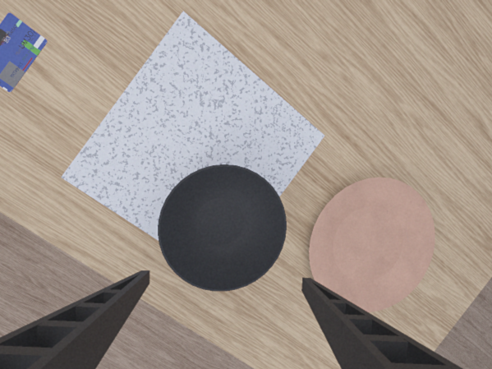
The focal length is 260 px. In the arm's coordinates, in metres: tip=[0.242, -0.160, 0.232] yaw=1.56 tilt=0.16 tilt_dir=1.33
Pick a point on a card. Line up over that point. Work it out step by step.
Card: at (9, 53)
Going straight down, the gripper lands at: (201, 201)
Gap right in the picture: about -0.257 m
Gap up in the picture: about 0.188 m
Picture right, in the arm's axes = (cos(yaw), sin(yaw)) = (cos(1.56), sin(1.56)) = (0.011, 1.000)
Picture up, in the arm's axes = (-sin(yaw), cos(yaw)) = (-1.000, 0.011)
Move = gap right * picture right + gap up * picture up = -0.257 * (0.011, 1.000) + 0.188 * (-1.000, 0.011) = (-0.191, -0.255) m
Target = tip + move = (0.242, -0.160) + (-0.191, -0.255) = (0.051, -0.415) m
Distance to move = sqrt((-0.191)^2 + (-0.255)^2) = 0.319 m
Lined up before moving (within 0.02 m)? 0.319 >= 0.02, so no
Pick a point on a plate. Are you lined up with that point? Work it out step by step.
Plate: at (373, 242)
Going straight down, the gripper lands at: (201, 201)
Gap right in the picture: about 0.305 m
Gap up in the picture: about -0.064 m
Picture right, in the arm's axes = (cos(yaw), sin(yaw)) = (cos(1.56), sin(1.56)) = (0.011, 1.000)
Picture up, in the arm's axes = (-sin(yaw), cos(yaw)) = (-1.000, 0.011)
Move = gap right * picture right + gap up * picture up = 0.305 * (0.011, 1.000) + (-0.064) * (-1.000, 0.011) = (0.067, 0.304) m
Target = tip + move = (0.242, -0.160) + (0.067, 0.304) = (0.309, 0.144) m
Distance to move = sqrt(0.067^2 + 0.304^2) = 0.311 m
Lined up (within 0.02 m)? 0.311 >= 0.02, so no
